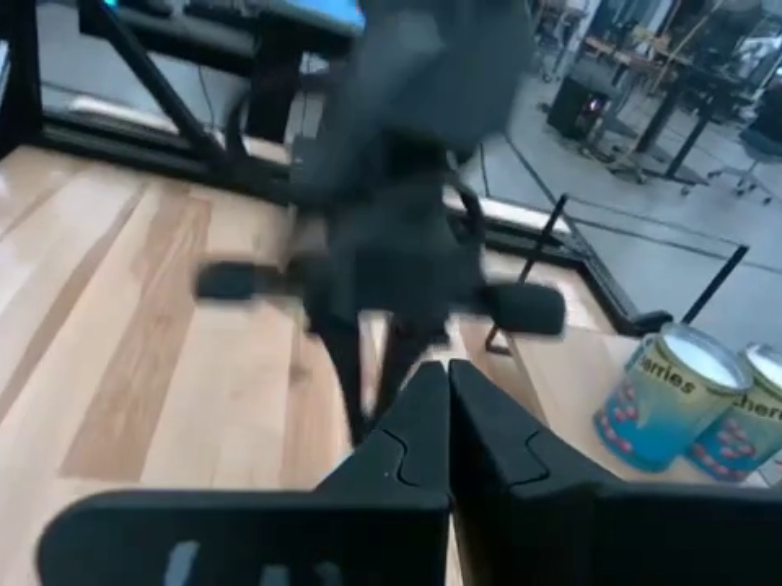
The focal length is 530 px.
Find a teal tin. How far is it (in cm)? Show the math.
Pixel: (686, 375)
Endpoints: (610, 448), (716, 342)
Size in pixels = √((716 - 610)² + (448 - 342)²) = 150 px
Physical size ≈ 11.4 cm
Depth = focal length · physical size / size in pixels = 530 · 11.4 / 150 = 40.3 cm
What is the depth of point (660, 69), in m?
4.33
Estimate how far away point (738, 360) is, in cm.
39.1
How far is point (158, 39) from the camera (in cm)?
99.1
